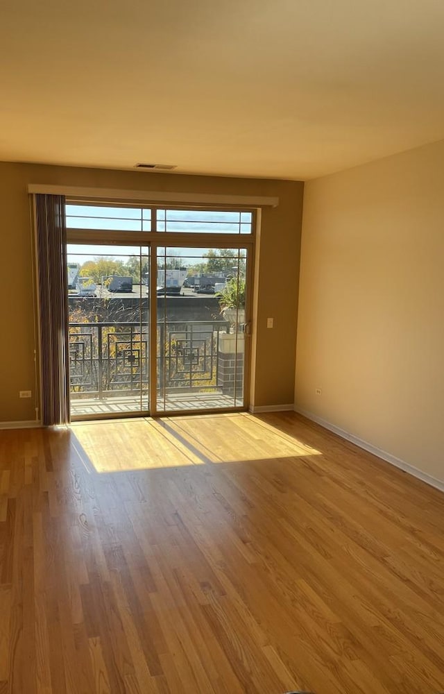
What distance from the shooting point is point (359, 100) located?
3.04 metres

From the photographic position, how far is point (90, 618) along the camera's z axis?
2.66 m

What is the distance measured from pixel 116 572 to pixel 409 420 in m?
2.72

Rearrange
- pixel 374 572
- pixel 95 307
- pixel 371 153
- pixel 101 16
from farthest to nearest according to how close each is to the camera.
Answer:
pixel 95 307 → pixel 371 153 → pixel 374 572 → pixel 101 16

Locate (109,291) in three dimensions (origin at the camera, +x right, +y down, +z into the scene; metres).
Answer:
(-1.19, -0.59, 5.79)

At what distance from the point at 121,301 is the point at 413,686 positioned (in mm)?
4458

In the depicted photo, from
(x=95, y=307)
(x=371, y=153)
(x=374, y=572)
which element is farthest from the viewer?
(x=95, y=307)

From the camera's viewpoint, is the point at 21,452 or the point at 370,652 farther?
the point at 21,452

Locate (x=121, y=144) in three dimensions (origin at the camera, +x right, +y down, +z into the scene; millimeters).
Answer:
(-794, -1596, 4305)

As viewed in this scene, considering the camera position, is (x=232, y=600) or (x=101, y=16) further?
(x=232, y=600)

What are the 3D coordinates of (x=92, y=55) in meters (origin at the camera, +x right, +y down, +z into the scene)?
(-0.58, -1.31, 2.46)

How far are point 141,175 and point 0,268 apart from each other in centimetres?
168

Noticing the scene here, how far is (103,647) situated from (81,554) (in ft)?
2.72

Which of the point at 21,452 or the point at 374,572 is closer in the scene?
the point at 374,572

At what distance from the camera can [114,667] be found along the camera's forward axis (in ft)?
7.66

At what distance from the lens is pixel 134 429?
18.6 ft

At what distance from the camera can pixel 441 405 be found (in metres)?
4.23

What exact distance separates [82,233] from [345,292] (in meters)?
2.73

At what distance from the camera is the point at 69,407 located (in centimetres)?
569

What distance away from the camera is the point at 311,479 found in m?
4.47

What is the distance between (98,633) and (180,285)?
3998 mm

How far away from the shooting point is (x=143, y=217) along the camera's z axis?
19.0 feet

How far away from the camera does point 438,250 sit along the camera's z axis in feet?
13.8
